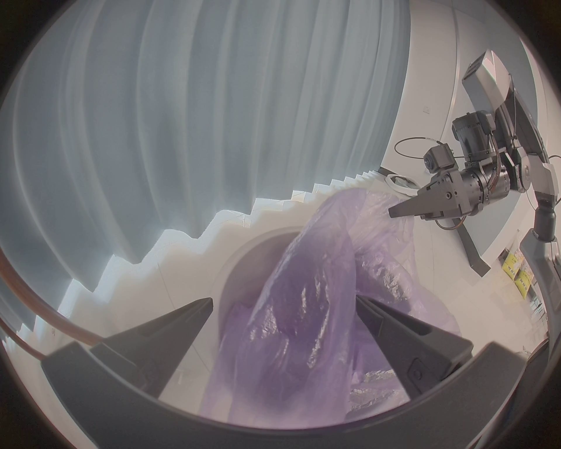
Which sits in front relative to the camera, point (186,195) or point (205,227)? The nearer one is point (186,195).
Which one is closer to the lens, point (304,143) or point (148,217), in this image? Point (148,217) is closer.
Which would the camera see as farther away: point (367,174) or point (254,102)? Point (367,174) is further away.
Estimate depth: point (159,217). Looks like 38.3 cm.
